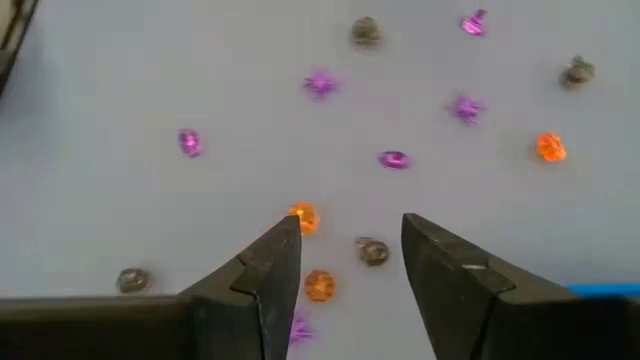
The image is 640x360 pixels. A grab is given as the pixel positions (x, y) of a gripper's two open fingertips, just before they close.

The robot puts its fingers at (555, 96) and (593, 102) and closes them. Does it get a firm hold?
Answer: No

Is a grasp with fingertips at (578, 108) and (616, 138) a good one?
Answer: No

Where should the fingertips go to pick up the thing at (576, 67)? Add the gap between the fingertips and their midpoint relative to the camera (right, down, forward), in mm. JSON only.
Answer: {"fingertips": [[557, 62], [593, 90]], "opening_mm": 39, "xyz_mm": [227, -90, 283]}

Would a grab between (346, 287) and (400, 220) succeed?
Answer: No

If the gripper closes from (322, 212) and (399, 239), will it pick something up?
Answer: No

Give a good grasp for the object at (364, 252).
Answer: [[333, 244], [413, 265]]

